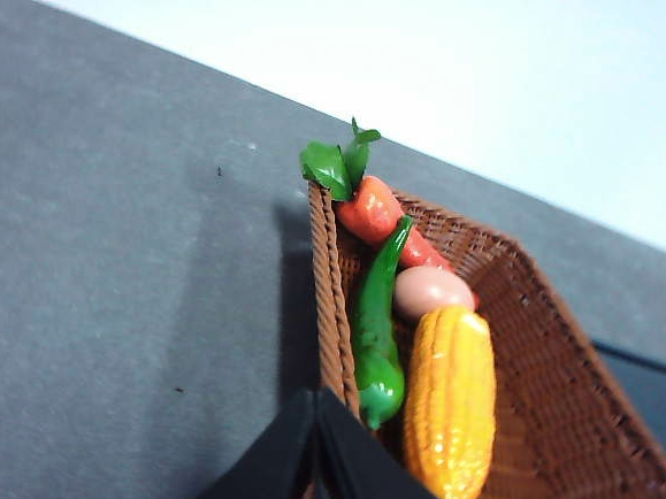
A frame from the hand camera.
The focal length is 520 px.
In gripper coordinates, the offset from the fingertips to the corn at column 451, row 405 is 6.4 cm to the right, 7.5 cm down and 10.9 cm forward.
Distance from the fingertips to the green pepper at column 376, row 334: 17.9 cm.
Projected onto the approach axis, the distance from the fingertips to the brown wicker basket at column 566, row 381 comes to 18.7 cm.
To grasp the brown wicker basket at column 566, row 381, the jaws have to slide right.
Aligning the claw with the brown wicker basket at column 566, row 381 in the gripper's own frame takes 16.0 cm to the right and 11.0 cm down.
